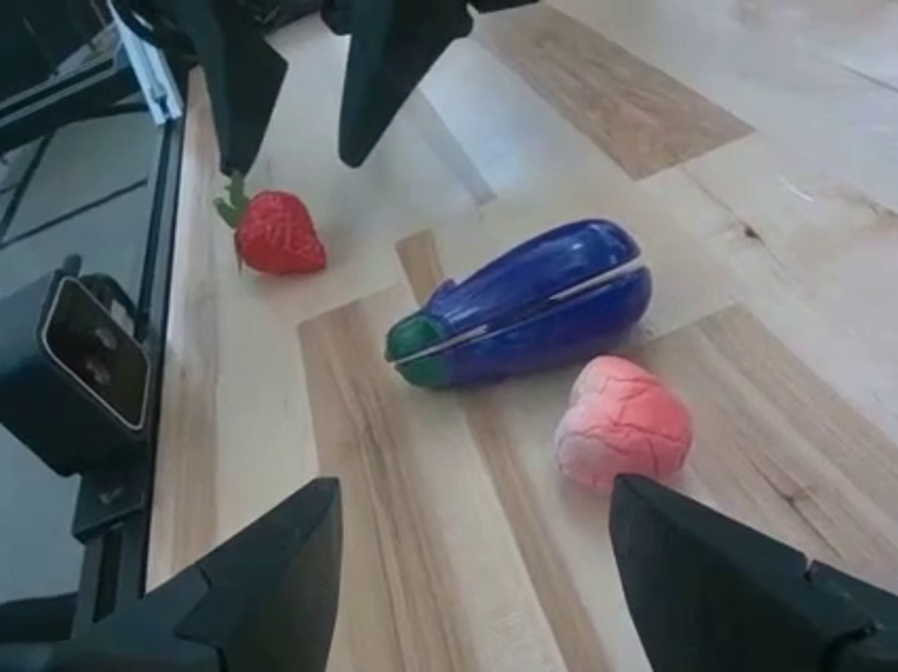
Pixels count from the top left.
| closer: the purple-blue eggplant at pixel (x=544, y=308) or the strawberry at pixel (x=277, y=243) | The purple-blue eggplant. |
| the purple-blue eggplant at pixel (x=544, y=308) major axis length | 71 millimetres. |
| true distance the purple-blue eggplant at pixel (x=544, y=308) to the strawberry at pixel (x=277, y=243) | 124 millimetres. |
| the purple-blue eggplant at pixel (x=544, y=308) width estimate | 31 millimetres. |
